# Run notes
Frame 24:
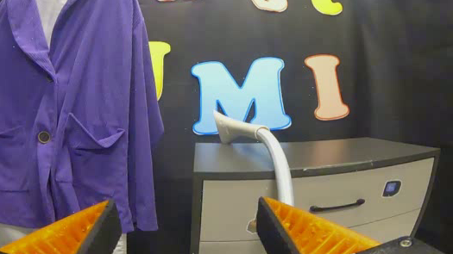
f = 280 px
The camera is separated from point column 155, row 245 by 95 cm.
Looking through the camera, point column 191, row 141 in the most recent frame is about 100 cm away.
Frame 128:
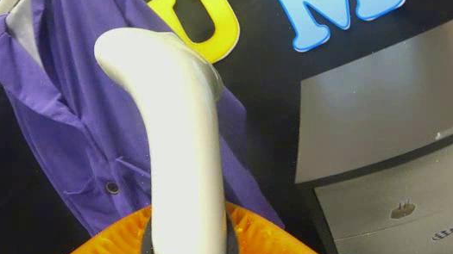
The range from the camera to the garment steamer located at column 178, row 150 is 12 cm.
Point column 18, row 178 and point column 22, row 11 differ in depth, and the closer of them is point column 22, row 11.
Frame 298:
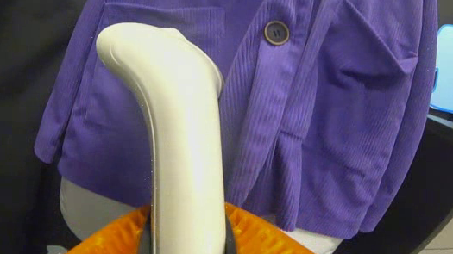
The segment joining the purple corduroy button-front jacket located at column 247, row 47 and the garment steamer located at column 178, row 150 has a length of 13 cm.
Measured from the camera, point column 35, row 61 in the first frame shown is 40 cm away.
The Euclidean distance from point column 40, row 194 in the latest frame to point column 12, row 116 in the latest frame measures 36 cm.
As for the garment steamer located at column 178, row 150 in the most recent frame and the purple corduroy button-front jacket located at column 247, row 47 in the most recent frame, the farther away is the purple corduroy button-front jacket.
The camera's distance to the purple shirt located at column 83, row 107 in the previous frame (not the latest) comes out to 38 cm.
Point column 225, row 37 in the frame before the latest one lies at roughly 82 cm from the camera.
